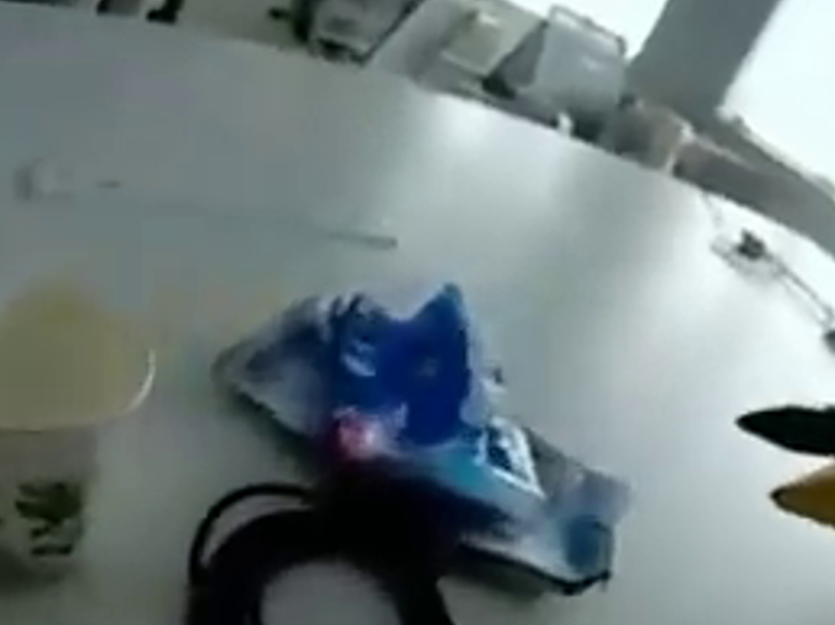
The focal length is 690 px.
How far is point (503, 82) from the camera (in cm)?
231.5
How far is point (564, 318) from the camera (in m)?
0.575
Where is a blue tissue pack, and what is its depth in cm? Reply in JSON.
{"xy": [389, 393], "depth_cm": 34.3}
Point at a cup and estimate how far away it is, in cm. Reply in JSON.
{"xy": [37, 377], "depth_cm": 20.3}
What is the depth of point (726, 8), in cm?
247.7
